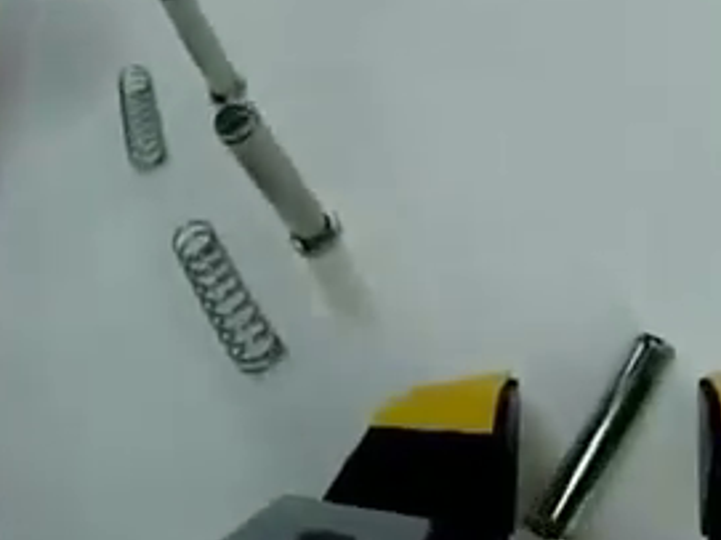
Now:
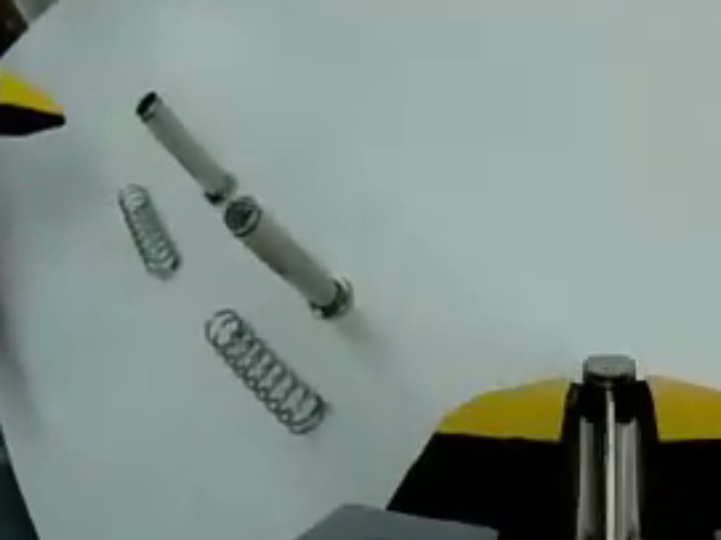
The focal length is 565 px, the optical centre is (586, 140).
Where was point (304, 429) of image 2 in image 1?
[254, 370]
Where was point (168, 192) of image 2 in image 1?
[171, 82]
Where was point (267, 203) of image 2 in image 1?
[268, 115]
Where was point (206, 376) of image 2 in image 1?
[165, 288]
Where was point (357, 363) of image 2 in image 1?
[326, 308]
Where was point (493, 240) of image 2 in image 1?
[504, 210]
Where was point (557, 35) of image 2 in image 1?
[617, 10]
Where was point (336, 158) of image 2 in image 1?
[355, 85]
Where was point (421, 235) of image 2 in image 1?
[427, 187]
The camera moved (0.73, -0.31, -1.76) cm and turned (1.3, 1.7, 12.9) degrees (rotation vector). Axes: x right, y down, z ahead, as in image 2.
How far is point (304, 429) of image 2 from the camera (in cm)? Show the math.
Match in image 1: (254, 370)
Lens distortion: too large to triangulate
Depth by eye ≈ 14.8 cm
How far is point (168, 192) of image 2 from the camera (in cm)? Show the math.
Match in image 1: (171, 82)
Lens distortion: too large to triangulate
Depth by eye ≈ 21.3 cm
